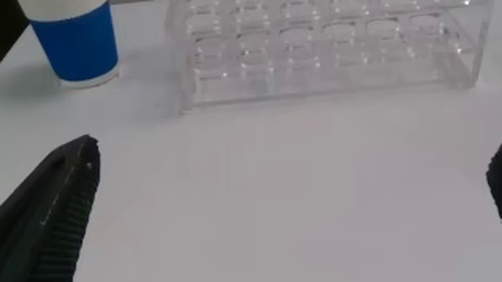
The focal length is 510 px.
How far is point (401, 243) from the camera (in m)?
0.29
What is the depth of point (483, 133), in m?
0.36
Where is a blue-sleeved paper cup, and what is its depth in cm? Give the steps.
Pixel: (67, 15)
Edges: (38, 38), (110, 15)
Apparent size = √((110 − 38)² + (38 − 15)²) = 76 px
True size ≈ 6.4 cm
Depth = focal length × true size / apparent size = 510 × 6.4 / 76 = 42.9 cm
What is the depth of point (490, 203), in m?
0.31
